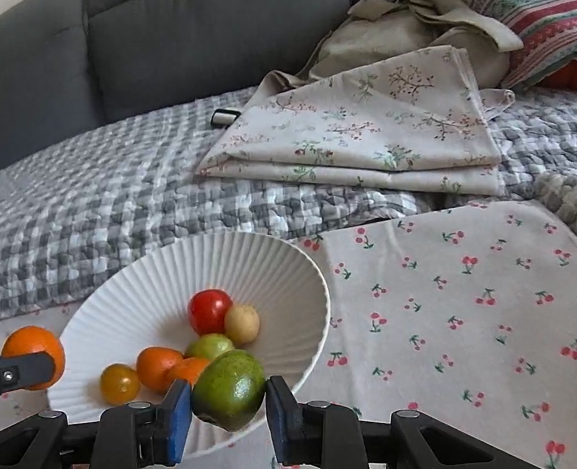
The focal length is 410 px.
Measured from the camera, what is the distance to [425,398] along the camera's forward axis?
0.228 meters

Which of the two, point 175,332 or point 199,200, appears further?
point 199,200

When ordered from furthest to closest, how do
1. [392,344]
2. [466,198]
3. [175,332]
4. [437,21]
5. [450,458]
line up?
[437,21]
[466,198]
[175,332]
[392,344]
[450,458]

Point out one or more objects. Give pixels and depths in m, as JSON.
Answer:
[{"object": "green fruit", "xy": [230, 390], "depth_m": 0.119}, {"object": "cherry-print cloth", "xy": [477, 305], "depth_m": 0.269}, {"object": "folded floral cloth", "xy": [373, 134], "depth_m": 0.434}, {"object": "grey checked quilt", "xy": [98, 206], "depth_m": 0.429}, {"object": "white ribbed bowl", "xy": [274, 261], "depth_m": 0.320}]

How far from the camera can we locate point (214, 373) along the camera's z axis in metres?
0.124

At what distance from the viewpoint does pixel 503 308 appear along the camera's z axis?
0.843 ft

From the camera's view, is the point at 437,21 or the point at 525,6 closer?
the point at 525,6

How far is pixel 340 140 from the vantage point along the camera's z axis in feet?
1.360

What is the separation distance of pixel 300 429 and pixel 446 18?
21.97 inches

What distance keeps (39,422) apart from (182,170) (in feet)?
1.339

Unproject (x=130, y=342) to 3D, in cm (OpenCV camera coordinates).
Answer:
(-12.8, 8.6, 30.7)

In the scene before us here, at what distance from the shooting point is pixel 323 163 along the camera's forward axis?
15.42 inches

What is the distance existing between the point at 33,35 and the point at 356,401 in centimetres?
103.1

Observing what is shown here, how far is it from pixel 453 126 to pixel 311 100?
0.654 ft

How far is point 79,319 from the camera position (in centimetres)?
30.8

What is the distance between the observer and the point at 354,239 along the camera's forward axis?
13.34 inches

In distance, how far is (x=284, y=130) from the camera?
45.4 centimetres

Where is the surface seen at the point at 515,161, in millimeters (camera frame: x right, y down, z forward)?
(229, -79, 364)
